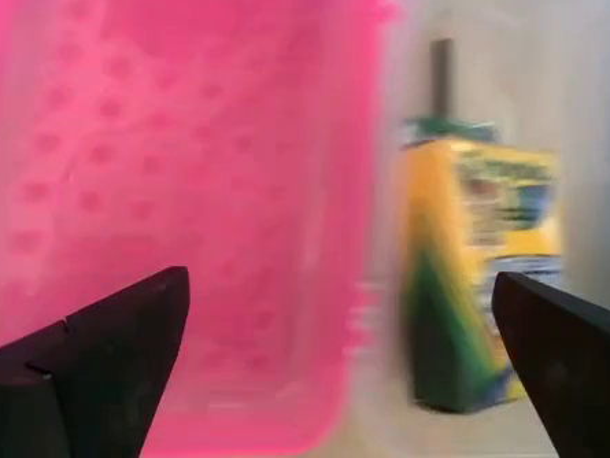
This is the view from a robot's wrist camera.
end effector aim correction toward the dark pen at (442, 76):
Right 5.9 centimeters, then up 4.5 centimeters
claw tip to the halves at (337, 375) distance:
8.6 centimeters
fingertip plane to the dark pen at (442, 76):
13.4 centimeters
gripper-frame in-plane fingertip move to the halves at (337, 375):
Right 0.5 centimeters, then down 6.8 centimeters
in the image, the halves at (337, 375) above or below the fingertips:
Below
